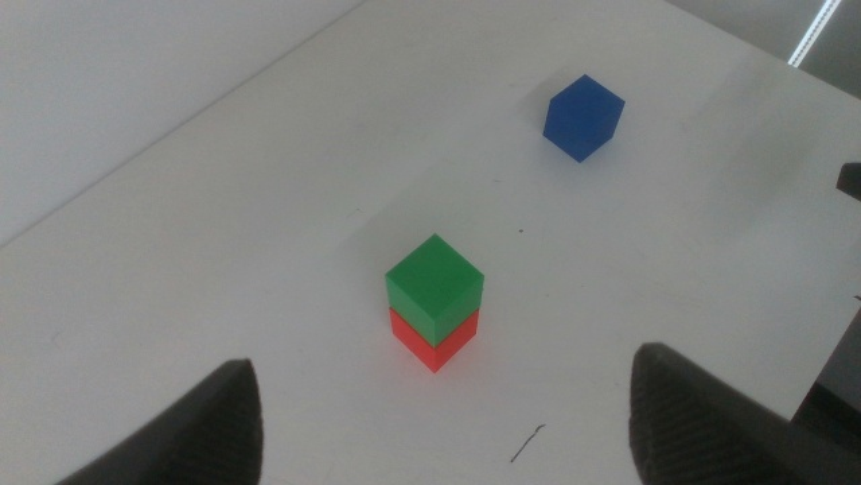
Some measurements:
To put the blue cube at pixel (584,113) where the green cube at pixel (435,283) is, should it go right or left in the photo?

Left.

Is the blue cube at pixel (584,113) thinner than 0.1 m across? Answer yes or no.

Yes.

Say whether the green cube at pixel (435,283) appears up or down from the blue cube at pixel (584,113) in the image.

Down.

